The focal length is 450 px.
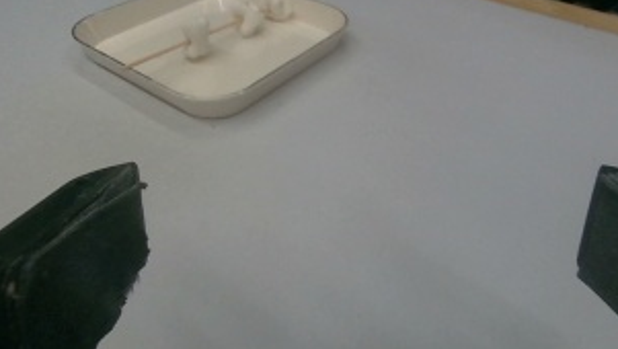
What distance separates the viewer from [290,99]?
10.75 inches

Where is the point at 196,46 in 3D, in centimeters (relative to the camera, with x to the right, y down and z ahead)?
(-7.6, -8.7, 29.8)

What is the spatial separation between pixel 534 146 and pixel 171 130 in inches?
7.98

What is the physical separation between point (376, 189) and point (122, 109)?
15.6 centimetres

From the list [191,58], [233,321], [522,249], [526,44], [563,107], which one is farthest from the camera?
[526,44]

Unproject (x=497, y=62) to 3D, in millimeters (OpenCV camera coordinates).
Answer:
(134, -80, 312)

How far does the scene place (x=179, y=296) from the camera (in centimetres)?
17.6

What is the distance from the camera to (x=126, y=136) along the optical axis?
0.24 metres

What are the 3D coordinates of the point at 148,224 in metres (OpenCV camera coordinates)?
(-0.071, 0.022, 0.201)

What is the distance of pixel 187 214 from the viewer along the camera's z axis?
0.21 meters

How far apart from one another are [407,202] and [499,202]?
4.5 cm

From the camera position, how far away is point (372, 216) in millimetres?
207

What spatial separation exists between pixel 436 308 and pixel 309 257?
55mm

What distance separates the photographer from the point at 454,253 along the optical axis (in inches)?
7.60

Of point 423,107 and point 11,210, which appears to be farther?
point 423,107

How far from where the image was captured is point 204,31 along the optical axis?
0.980 ft

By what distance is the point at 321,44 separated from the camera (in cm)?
28.8

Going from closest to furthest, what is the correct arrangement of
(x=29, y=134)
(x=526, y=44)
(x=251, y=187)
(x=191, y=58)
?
(x=251, y=187) → (x=29, y=134) → (x=191, y=58) → (x=526, y=44)

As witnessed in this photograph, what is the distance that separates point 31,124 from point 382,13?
27.0 centimetres

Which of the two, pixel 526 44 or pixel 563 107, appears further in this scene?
pixel 526 44

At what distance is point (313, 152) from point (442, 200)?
7.0 cm

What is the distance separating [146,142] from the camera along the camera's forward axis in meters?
0.24
